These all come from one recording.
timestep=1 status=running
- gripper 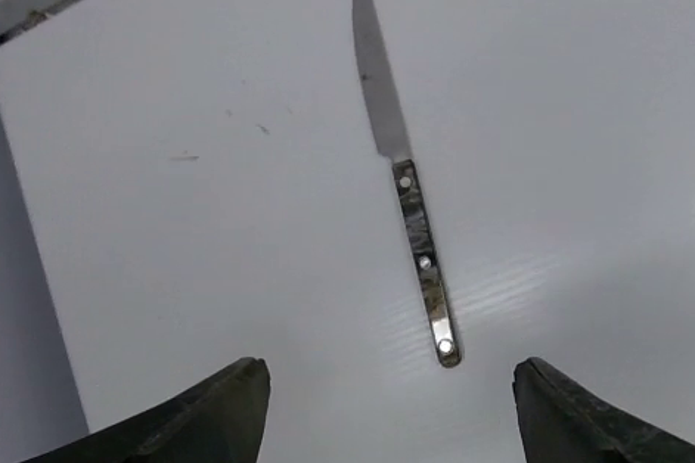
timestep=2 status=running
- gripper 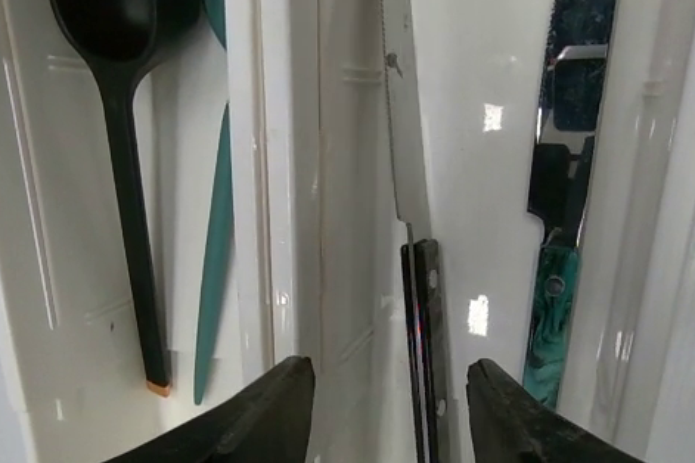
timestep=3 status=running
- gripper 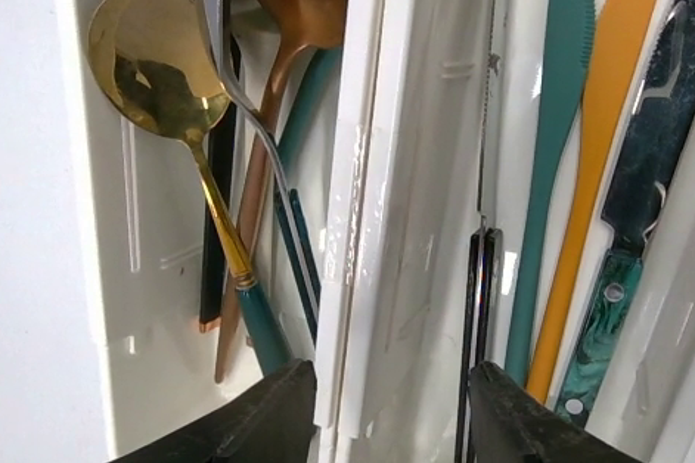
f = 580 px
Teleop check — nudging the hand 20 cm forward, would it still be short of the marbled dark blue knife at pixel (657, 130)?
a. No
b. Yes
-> a.
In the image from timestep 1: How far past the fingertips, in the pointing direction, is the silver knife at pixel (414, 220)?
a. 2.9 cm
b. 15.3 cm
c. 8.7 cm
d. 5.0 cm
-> b.
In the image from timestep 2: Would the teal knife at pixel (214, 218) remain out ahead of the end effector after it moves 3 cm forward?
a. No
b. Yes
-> b.
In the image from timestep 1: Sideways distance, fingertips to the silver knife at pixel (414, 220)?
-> Right: 0.9 cm.
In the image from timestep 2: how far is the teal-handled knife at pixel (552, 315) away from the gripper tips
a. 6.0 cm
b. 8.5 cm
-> a.
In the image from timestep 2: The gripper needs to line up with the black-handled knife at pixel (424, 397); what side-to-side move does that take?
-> Right: 1.1 cm.
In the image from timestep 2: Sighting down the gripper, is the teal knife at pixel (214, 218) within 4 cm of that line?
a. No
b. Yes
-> a.
